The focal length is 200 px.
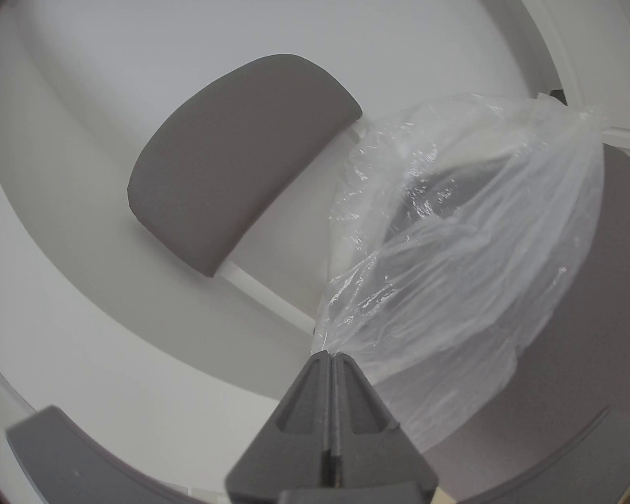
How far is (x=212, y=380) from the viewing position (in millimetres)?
164

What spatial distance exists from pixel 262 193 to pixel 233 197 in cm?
3.9

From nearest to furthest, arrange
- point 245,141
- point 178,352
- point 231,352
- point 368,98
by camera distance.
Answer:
point 178,352
point 231,352
point 245,141
point 368,98

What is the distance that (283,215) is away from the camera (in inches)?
15.77

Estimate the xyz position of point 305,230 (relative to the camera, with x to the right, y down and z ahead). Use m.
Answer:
(-0.019, -0.046, 0.421)

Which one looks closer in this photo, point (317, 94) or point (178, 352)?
point (178, 352)

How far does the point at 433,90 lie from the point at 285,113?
418 millimetres

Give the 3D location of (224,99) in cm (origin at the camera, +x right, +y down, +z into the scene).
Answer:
(-13.2, -21.4, 23.3)

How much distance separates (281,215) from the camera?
40.0 cm

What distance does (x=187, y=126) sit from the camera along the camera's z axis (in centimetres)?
22.0

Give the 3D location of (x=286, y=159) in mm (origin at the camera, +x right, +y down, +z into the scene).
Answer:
(-42, -131, 272)

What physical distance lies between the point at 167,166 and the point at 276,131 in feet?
0.51

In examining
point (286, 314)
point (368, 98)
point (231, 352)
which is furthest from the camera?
point (368, 98)

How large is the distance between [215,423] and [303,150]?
1.264 ft

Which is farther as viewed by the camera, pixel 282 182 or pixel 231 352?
pixel 282 182

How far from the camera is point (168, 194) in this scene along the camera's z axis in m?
0.22

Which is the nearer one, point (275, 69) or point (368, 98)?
point (275, 69)

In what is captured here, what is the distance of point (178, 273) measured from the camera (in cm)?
24.1

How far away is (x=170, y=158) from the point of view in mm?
216

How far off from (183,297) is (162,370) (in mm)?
89

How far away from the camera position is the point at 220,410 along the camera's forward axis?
0.596ft

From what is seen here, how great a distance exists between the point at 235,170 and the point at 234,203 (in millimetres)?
44

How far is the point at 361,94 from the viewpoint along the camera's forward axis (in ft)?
1.17
